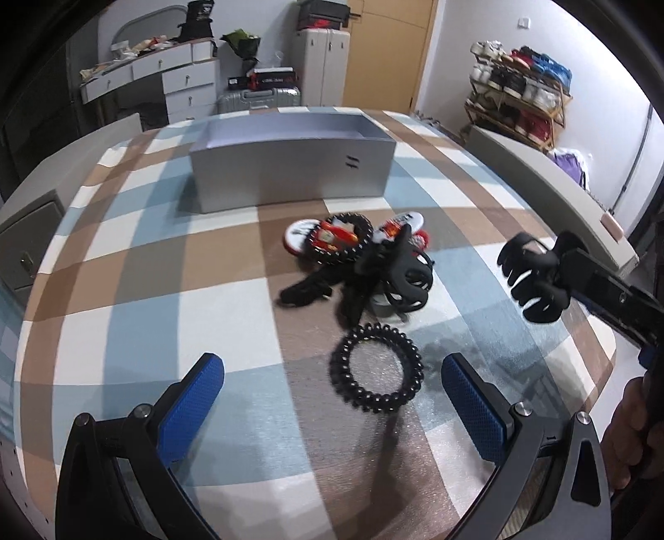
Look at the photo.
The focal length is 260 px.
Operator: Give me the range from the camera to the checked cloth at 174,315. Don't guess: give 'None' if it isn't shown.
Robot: around 14.6 centimeters
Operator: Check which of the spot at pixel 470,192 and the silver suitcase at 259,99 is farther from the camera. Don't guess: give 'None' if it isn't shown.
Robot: the silver suitcase at 259,99
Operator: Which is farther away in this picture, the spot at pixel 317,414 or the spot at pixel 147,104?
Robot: the spot at pixel 147,104
